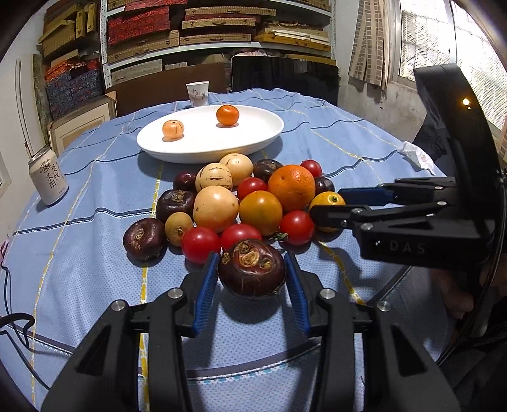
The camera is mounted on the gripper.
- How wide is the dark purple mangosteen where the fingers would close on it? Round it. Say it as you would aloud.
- four centimetres
